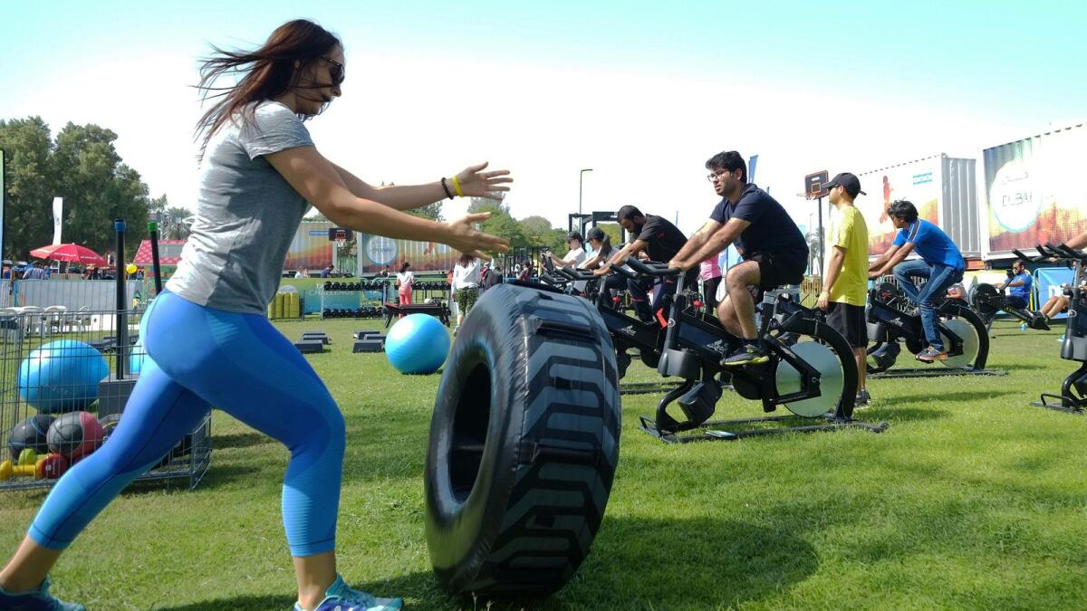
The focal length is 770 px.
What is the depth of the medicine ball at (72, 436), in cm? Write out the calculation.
Endpoints: (46, 436), (104, 436)
Actual span ~ 33.4 cm
Span in the image = 104 - 46 = 58 px
Distance from the camera = focal length * actual span / span in the image = 770 * 33.4 / 58 = 443.4 cm
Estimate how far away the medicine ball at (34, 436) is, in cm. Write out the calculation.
Endpoints: (10, 456), (55, 418)
Actual span ~ 35.6 cm
Span in the image = sqrt((55 - 10)**2 + (456 - 418)**2) = 59 px
Distance from the camera = focal length * actual span / span in the image = 770 * 35.6 / 59 = 464.6 cm
